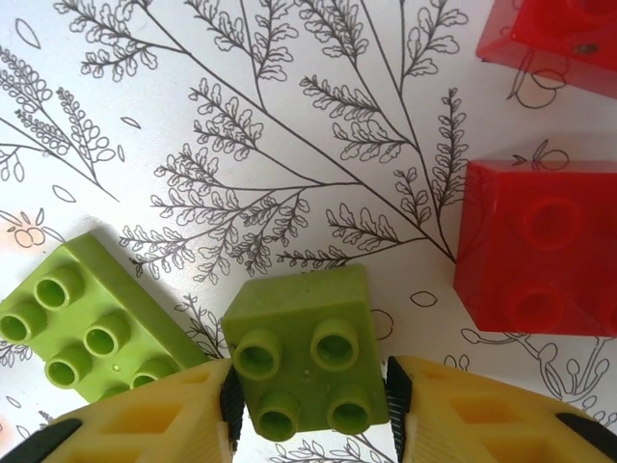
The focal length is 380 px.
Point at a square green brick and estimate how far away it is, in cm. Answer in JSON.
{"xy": [307, 352], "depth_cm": 8.0}
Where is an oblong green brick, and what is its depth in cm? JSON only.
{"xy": [82, 324], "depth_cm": 9.5}
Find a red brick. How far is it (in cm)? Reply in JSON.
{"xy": [540, 251], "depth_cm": 6.6}
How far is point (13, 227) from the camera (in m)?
0.100
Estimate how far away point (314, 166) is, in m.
0.087
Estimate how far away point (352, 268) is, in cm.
9.1
